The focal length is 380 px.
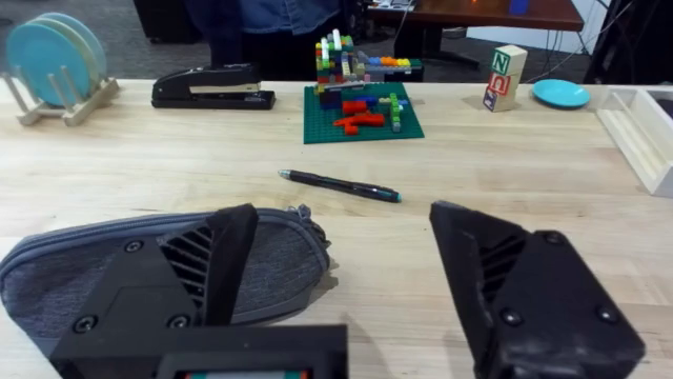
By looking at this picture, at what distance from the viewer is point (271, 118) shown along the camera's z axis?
55.3cm

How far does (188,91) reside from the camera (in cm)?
57.2

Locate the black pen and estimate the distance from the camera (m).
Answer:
[339, 186], 0.429 m

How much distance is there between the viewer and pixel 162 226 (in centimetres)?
26.3

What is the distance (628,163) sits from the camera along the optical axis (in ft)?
1.509

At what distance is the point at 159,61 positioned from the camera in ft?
9.667

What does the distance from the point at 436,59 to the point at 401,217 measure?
6.793 ft

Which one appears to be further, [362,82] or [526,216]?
[362,82]

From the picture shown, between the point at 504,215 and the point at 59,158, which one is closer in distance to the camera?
the point at 504,215

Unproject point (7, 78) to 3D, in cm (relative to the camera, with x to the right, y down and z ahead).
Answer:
(-45.4, -14.4, 52.3)

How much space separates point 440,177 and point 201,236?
34.0 centimetres

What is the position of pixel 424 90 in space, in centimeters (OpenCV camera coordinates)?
(13.3, -15.0, 61.4)

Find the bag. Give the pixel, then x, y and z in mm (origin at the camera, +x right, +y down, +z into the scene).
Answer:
[279, 265], at (-46, 61, 288)

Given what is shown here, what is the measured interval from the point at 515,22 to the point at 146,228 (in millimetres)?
1307

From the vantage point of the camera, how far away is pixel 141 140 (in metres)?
0.516

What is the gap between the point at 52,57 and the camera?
534 millimetres

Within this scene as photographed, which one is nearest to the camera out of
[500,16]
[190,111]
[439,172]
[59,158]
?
[439,172]

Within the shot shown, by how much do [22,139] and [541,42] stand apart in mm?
2815

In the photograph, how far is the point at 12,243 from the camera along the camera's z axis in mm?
379
